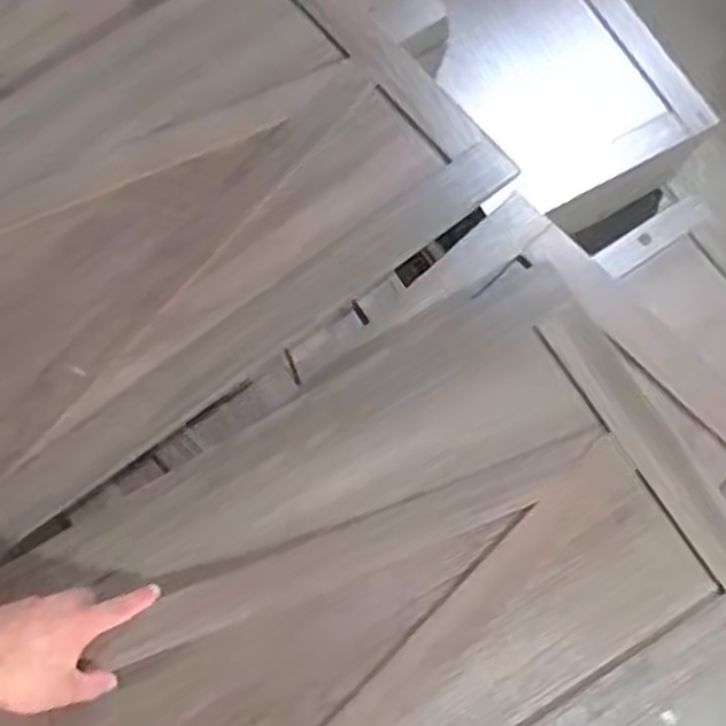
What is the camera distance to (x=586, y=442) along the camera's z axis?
822 millimetres

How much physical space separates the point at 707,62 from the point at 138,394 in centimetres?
174.7

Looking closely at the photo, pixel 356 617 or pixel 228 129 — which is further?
pixel 228 129

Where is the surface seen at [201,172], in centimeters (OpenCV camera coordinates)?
(-17.3, -19.9, 91.4)

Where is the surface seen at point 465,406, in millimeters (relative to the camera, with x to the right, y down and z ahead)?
(91, 41, 816)

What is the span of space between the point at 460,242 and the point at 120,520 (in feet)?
1.419

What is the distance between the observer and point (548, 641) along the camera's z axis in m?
0.761

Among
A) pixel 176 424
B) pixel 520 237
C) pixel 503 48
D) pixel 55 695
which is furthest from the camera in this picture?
pixel 503 48

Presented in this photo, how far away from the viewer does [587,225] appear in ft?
4.886

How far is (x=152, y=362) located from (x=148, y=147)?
0.252 metres

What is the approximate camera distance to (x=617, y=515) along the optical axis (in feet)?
2.662

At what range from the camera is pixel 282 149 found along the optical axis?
923 millimetres

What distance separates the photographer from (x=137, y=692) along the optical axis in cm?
70.8

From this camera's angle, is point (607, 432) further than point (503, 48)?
No

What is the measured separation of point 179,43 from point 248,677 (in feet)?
2.254

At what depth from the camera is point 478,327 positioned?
2.793 feet

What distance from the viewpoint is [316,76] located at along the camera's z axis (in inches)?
38.18

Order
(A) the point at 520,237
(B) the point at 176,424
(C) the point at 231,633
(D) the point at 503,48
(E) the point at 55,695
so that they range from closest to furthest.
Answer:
(E) the point at 55,695, (C) the point at 231,633, (B) the point at 176,424, (A) the point at 520,237, (D) the point at 503,48

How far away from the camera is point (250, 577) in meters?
0.744

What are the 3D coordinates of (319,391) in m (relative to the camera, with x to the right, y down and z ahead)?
(-0.043, 0.027, 0.808)

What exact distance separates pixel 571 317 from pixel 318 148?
1.032 feet

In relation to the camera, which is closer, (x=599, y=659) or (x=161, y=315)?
(x=599, y=659)

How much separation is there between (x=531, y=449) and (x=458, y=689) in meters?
0.223
